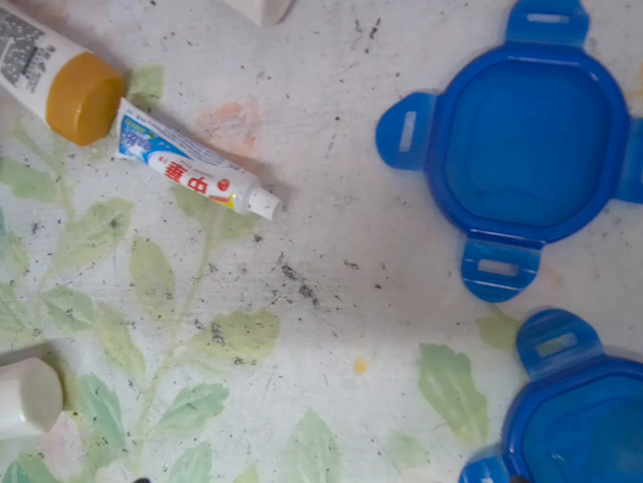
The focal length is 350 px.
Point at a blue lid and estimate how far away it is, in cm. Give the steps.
Location: (529, 144)
Endpoints: (469, 64), (581, 228)
Size in pixels = sqrt((581 - 469)^2 + (228 - 64)^2) = 199 px
Actual size: about 8.6 cm
Distance from the camera = focal length * actual size / size in pixels = 350 * 8.6 / 199 = 15.1 cm
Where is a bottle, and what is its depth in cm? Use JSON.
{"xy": [50, 72], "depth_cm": 17.3}
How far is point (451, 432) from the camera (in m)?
0.18
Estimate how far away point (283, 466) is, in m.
0.19
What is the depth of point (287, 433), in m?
0.19
